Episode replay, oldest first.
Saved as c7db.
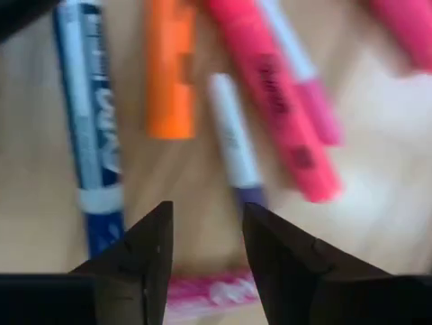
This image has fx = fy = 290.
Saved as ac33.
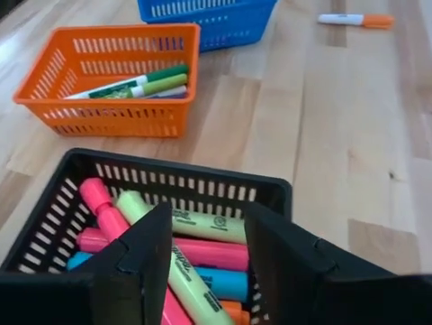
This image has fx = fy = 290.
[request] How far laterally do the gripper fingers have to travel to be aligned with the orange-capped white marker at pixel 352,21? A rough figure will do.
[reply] Right: 20 centimetres.
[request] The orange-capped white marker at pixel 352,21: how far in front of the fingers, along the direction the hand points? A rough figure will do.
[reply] 31 centimetres.
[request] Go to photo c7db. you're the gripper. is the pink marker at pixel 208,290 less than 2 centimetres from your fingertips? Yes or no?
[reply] No.
